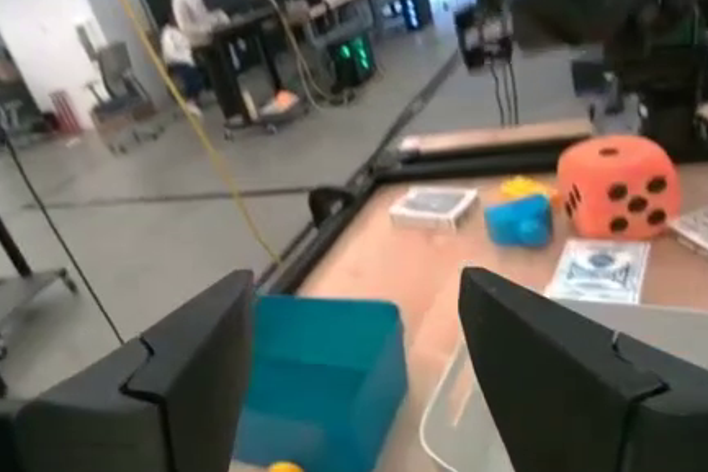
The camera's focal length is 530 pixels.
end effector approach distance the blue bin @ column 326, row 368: 28.4 cm.
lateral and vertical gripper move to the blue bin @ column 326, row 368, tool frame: Right by 0.7 cm, down by 24.5 cm.
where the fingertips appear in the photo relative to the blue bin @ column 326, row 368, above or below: Above.
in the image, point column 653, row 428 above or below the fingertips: Below.
